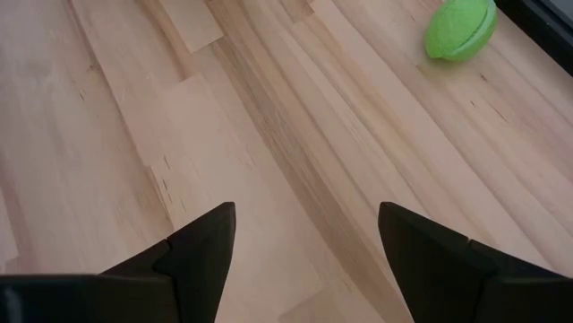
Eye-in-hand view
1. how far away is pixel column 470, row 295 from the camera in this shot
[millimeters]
Its depth is about 63 mm.
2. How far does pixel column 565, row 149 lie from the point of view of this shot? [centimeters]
Maybe 25.0 cm.
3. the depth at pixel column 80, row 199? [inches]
Maybe 10.9 in.
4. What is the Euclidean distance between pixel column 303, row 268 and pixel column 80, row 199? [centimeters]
The distance is about 22.2 cm.
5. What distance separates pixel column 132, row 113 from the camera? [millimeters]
Close to 298 mm.
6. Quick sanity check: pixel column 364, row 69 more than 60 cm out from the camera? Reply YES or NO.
NO.
